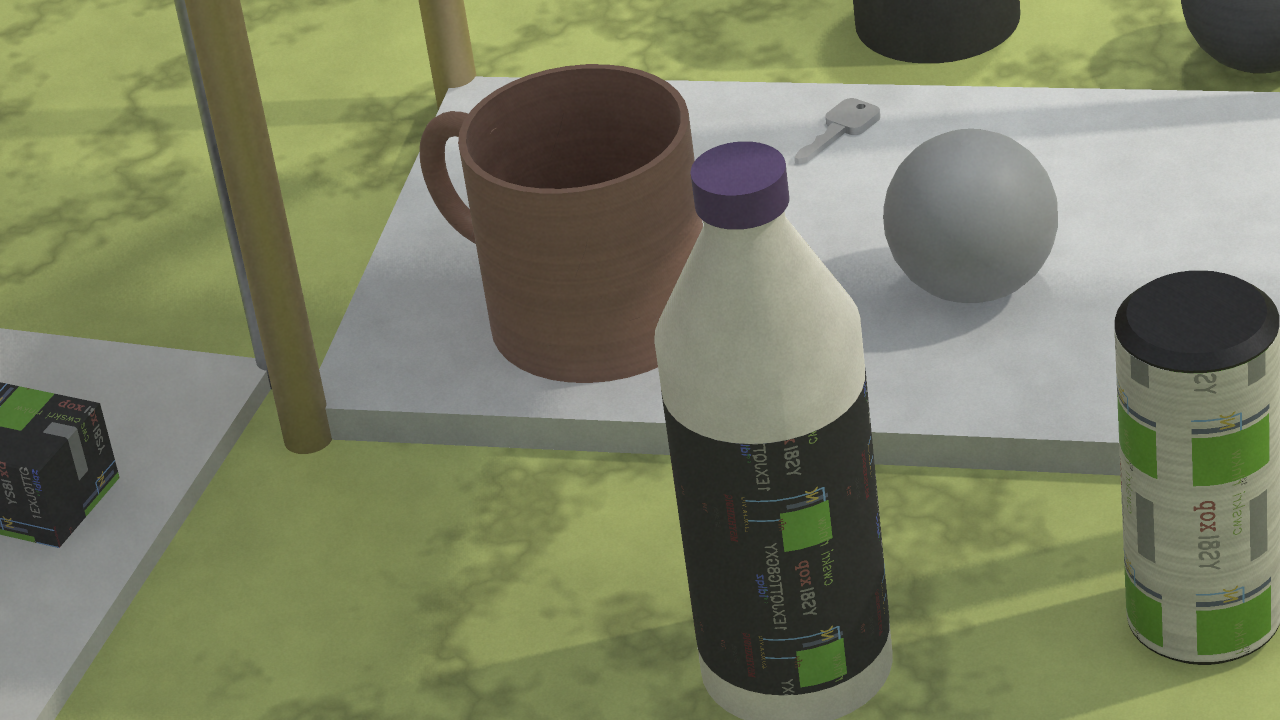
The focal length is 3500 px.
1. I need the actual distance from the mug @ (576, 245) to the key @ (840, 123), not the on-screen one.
About 0.20 m, straight-line.
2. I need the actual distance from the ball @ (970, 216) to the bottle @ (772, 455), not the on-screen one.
About 0.22 m, straight-line.
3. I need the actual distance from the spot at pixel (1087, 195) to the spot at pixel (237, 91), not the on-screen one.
About 0.36 m, straight-line.
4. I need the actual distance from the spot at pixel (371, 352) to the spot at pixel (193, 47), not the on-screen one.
About 0.15 m, straight-line.
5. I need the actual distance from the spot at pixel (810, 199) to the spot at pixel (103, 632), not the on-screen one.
About 0.34 m, straight-line.
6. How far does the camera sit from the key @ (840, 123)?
That's 1.45 m.
